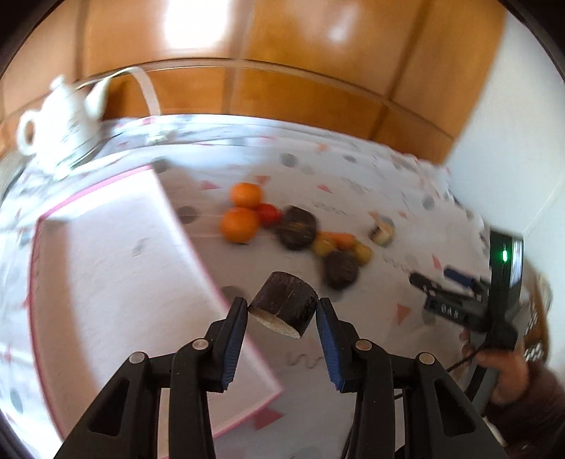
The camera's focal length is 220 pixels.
I want to know how far the point at (136, 326) is from the camera. (in cm)
14.6 cm
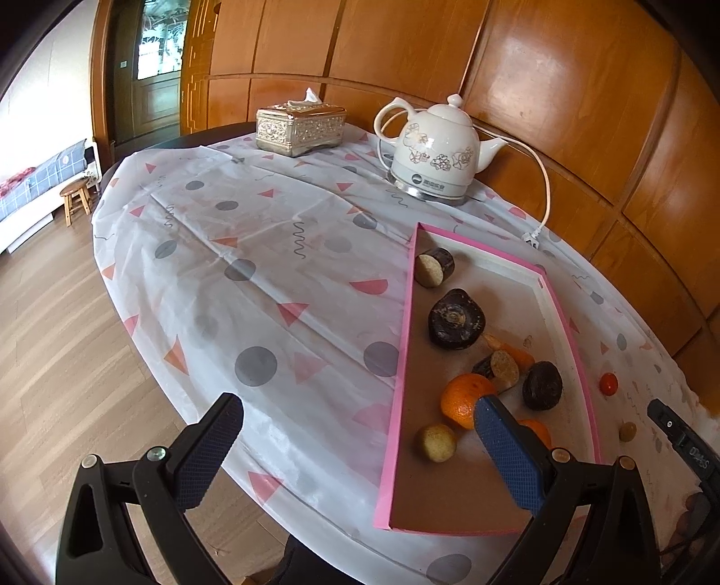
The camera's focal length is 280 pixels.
I want to know how far the point at (182, 355) is from the camera. (in cm)
19.0 cm
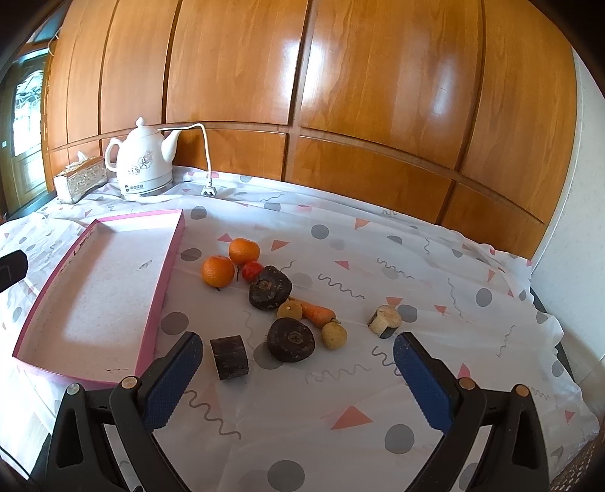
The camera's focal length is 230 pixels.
I want to know how far the point at (444, 262) is from the camera. (in cm)
37.0 cm
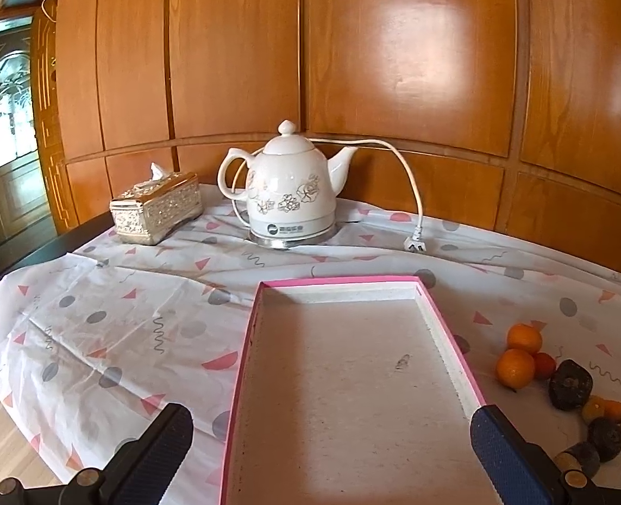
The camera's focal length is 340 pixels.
I want to know how far the point at (232, 195) is from the camera. (in cm)
56.8 cm
